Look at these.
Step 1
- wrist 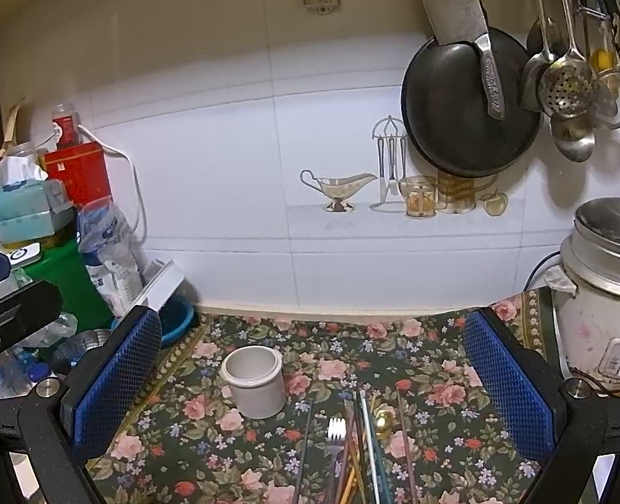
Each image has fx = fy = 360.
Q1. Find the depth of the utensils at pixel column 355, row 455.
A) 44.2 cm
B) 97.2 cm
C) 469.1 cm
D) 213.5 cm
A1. A

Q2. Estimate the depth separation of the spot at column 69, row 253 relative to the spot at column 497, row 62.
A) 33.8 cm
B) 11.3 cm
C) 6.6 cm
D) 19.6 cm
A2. D

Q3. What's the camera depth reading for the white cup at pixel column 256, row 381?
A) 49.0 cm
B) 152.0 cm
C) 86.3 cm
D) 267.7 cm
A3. A

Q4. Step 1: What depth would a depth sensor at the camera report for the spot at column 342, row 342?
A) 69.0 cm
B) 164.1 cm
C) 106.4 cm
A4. A

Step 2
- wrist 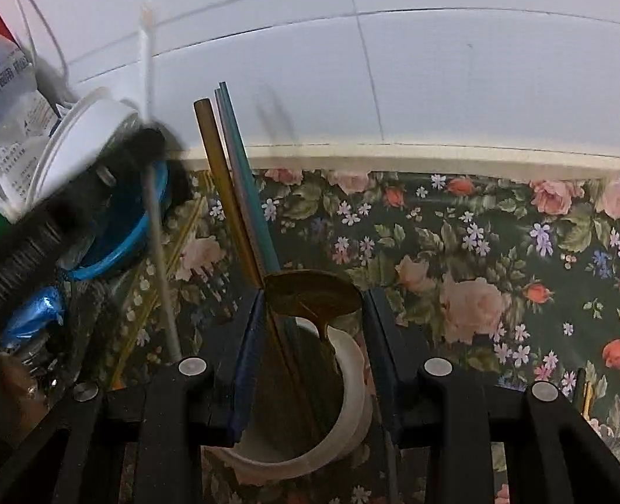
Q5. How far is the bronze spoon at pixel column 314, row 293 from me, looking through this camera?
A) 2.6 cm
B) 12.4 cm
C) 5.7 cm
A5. B

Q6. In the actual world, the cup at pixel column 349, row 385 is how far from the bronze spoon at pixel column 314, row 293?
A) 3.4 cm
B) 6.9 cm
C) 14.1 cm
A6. B

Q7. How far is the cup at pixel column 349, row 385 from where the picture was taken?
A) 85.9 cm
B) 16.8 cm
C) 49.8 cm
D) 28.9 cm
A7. B

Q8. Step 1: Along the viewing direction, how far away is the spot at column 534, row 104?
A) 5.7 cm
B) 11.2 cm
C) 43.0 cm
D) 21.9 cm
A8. C

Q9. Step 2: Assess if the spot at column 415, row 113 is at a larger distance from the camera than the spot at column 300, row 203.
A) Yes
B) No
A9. B

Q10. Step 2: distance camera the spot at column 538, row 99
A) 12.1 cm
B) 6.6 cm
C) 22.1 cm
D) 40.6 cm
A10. C

